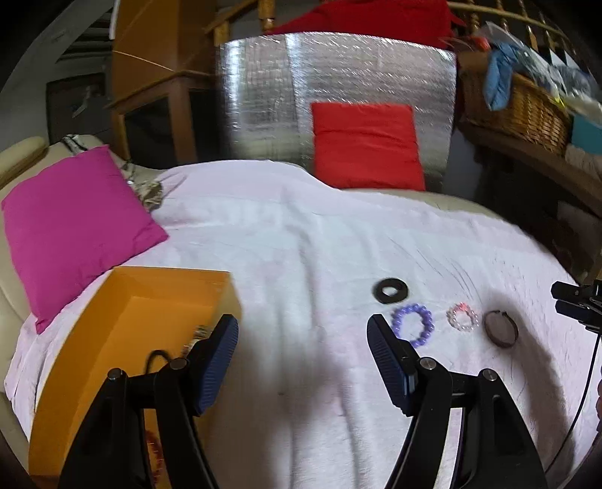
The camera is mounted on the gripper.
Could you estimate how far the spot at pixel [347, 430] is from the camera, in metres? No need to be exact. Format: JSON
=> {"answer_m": 0.15}
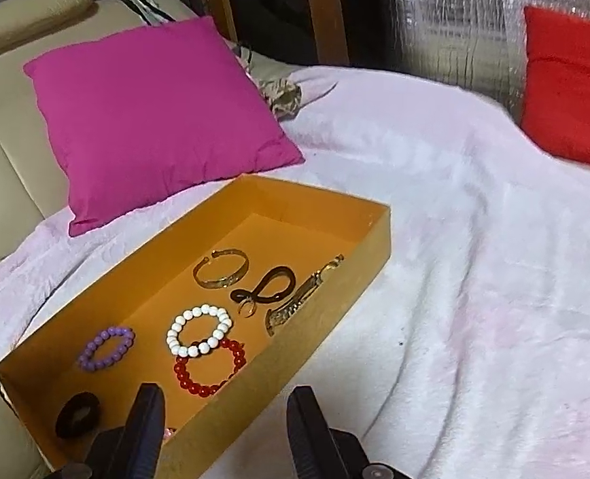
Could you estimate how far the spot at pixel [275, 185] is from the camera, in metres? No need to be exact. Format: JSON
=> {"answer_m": 0.48}
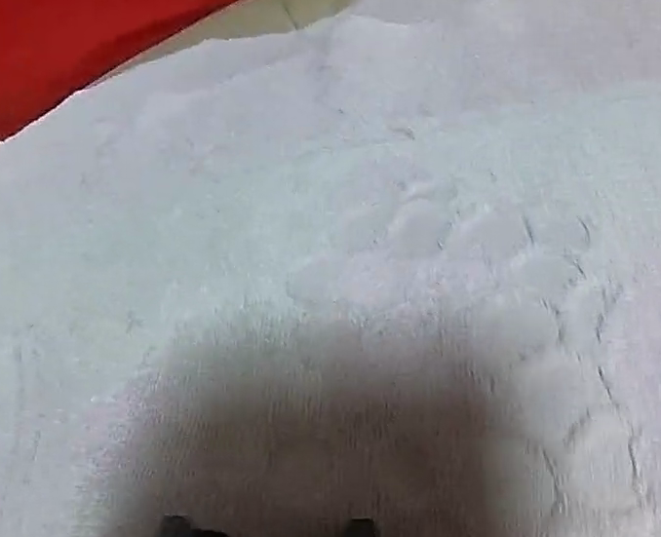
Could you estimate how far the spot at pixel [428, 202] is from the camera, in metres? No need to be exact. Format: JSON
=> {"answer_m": 0.18}
